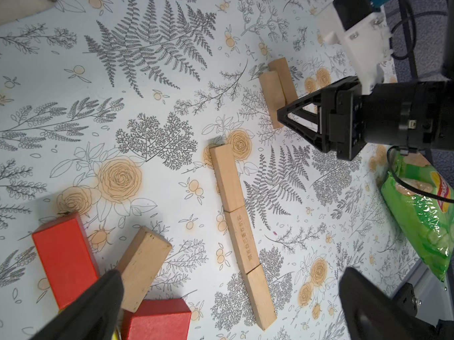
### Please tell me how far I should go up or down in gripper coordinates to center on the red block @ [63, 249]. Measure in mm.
Down 53 mm.

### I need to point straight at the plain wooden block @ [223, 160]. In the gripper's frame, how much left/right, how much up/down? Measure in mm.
Left 5 mm / down 40 mm.

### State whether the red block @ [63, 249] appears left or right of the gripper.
Left.

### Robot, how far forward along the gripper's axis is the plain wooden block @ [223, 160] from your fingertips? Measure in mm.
172 mm.

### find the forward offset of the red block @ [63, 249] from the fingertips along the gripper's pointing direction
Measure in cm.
6.0 cm.

